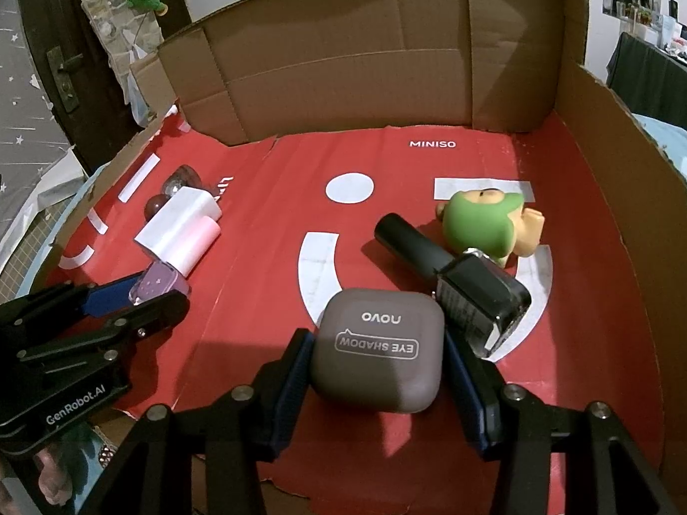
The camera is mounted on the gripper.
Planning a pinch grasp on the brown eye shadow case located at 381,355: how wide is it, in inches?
1.8 inches
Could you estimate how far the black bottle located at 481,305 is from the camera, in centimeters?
10.0 centimeters
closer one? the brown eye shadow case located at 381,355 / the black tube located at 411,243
The brown eye shadow case
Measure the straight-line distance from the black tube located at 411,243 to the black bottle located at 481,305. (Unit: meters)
0.045 meters
